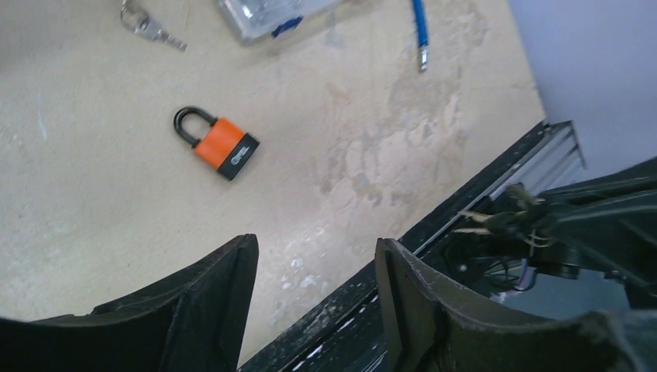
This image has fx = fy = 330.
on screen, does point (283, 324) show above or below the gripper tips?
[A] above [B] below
[B] below
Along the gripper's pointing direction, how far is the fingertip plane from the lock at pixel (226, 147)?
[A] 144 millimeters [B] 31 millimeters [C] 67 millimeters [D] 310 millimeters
[A] 144 millimeters
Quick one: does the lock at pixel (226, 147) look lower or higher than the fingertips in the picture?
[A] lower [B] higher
[B] higher
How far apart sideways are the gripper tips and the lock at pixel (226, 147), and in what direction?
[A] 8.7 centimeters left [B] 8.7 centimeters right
[A] 8.7 centimeters left
